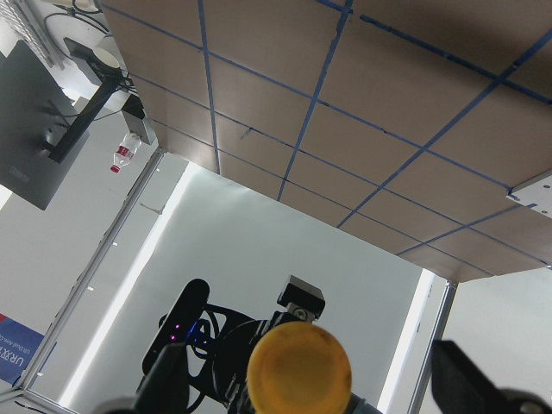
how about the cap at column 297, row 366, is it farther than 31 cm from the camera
no
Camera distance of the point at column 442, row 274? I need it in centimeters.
146.8 cm
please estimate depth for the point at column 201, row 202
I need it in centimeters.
203.1 cm
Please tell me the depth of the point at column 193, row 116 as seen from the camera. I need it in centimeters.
111.2 cm
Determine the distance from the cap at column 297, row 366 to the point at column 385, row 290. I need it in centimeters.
197.1 cm
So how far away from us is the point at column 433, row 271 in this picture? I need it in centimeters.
146.4 cm
